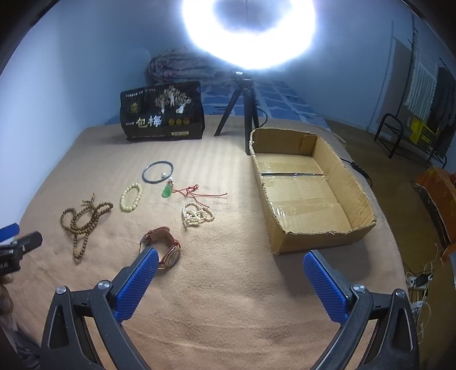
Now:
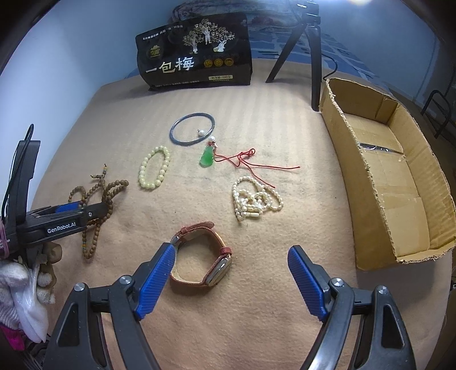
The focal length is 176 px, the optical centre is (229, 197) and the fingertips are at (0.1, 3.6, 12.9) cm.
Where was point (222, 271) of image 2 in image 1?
[173, 255]
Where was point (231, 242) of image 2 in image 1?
[180, 240]
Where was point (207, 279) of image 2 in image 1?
[163, 259]
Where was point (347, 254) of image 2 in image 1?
[264, 245]
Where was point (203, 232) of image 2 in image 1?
[162, 234]
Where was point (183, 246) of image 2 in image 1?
[150, 245]
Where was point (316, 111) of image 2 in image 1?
[248, 155]
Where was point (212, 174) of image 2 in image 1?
[169, 201]
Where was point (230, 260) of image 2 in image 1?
[179, 250]
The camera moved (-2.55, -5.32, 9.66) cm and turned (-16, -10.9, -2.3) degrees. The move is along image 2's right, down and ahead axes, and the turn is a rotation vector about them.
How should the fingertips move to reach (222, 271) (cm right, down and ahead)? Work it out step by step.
In image 1: (173, 255)
Lens distortion: small
Without the rotation = (173, 255) rotated by (16, 10.9, 2.3) degrees = (209, 201)
Disparity in y = 201 - 271 = -70 px
Pixels from centre = 201 - 197 = 4 px
Depth = (focal length * move down - pixels from centre * move ahead) / disparity = (176 * (-5.32) - 4 * 9.66) / (-70) = (-936.32 - 38.64) / (-70) = -974.96 / (-70) = 13.9 cm
Right of the camera ~ -0.6 cm
Down from the camera ~ 6.2 cm
From the fingertips = (right, down, depth) - fingertips = (-0.6, 6.2, 13.9) - (0.1, 3.6, 12.9) = (-0.7, 2.6, 1.0) cm
Between the fingers? no
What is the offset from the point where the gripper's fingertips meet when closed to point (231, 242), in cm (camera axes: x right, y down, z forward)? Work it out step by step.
In image 1: (180, 240)
Lens distortion: small
Without the rotation = (180, 240) rotated by (16, 10.9, 2.3) degrees = (215, 188)
Disparity in y = 188 - 242 = -54 px
Pixels from centre = 188 - 197 = -9 px
Depth = (focal length * move down - pixels from centre * move ahead) / disparity = (176 * (-5.32) - (-9) * 9.66) / (-54) = (-936.32 - (-86.94)) / (-54) = -849.38 / (-54) = 15.7 cm
Right of the camera = (x - centre x) * depth / focal length = (231 - 229) * 15.7 / 176 = 0.2 cm
Down from the camera = (y - centre y) * depth / focal length = (242 - 197) * 15.7 / 176 = 4.0 cm
From the fingertips = (right, down, depth) - fingertips = (0.2, 4.0, 15.7) - (0.1, 3.6, 12.9) = (0.1, 0.4, 2.8) cm
Between the fingers? no
